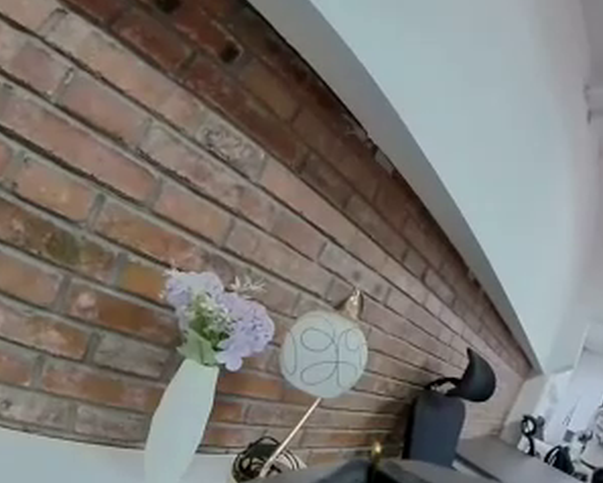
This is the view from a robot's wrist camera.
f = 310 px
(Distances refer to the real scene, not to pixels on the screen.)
How far does pixel (139, 285) sit from pixel (350, 254)? 405 millimeters.
What's the distance from my viewpoint to pixel (488, 216)? 708 millimeters.
How much more distant from the viewpoint is pixel (358, 238) than pixel (319, 130)? 91 millimeters.
Which has the larger depth value, pixel (350, 254) or pixel (139, 285)? Pixel (350, 254).
For this image, determine the depth of pixel (185, 197). 460 millimeters.
Please give distance of pixel (319, 130) from pixel (488, 216). 482 millimeters.
Range to pixel (102, 406)? 405 millimeters.
